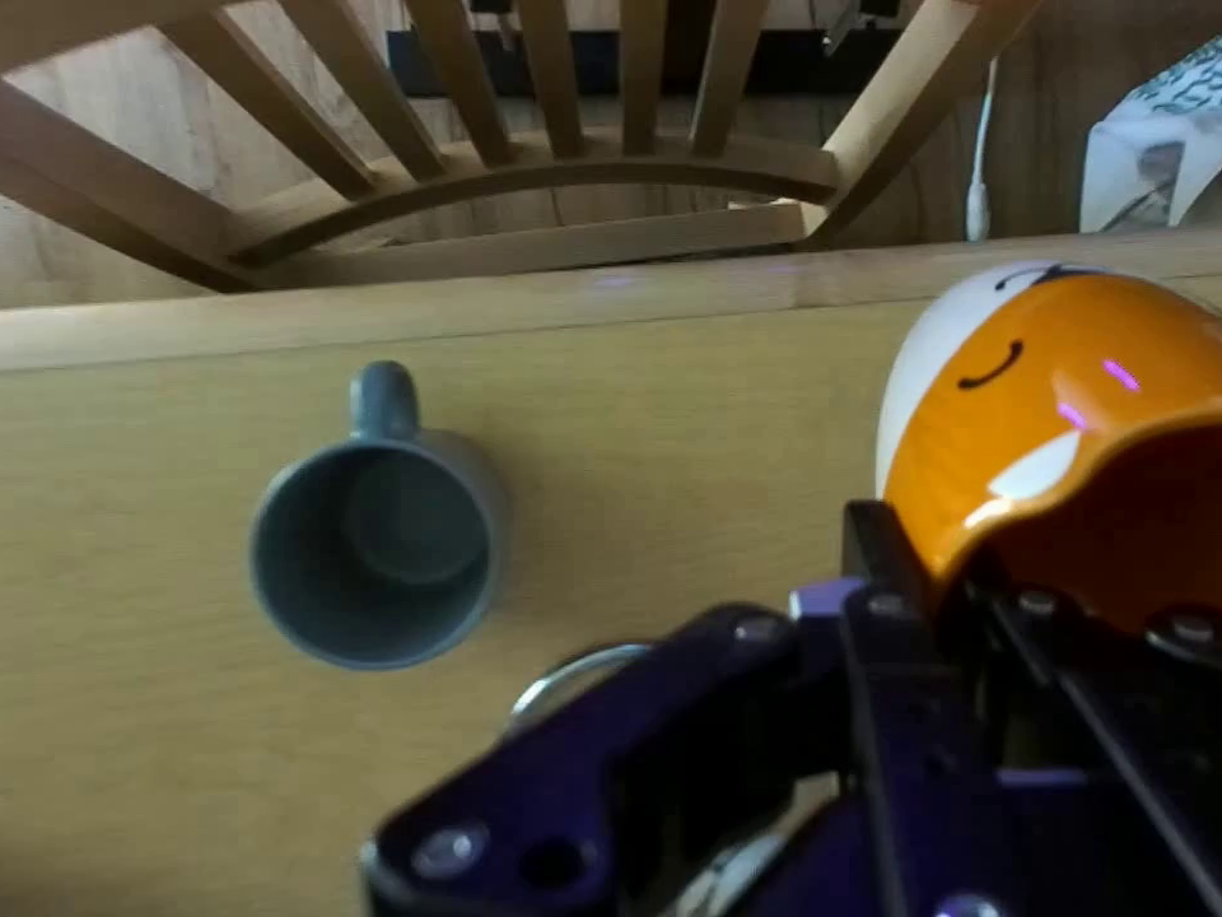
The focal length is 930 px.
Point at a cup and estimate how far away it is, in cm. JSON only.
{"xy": [378, 530], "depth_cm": 43.3}
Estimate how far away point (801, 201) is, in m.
0.76
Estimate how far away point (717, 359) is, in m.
0.44
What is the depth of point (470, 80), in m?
0.49
